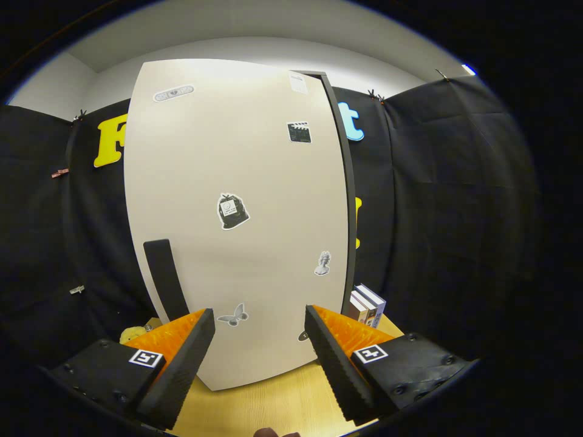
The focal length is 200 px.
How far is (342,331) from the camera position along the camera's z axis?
0.321 ft

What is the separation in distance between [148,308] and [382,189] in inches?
45.32

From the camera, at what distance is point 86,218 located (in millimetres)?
553

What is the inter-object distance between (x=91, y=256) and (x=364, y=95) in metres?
1.445

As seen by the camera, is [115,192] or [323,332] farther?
[115,192]

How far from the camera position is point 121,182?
0.631 metres

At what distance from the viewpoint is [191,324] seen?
0.328 feet

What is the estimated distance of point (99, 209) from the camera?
1.931ft

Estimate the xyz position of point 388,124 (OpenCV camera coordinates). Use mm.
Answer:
(393, -415, 624)

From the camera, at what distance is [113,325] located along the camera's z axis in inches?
21.76

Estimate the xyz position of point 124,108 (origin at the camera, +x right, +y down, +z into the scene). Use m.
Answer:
(-0.808, -0.679, 0.583)

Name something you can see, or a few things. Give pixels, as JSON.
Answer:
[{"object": "cabinet door", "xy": [240, 224]}, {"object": "table", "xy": [265, 407]}]

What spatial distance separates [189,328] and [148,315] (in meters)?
0.933

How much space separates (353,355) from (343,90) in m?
0.838

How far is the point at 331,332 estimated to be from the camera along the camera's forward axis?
9.7 cm

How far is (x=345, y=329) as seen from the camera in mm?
99
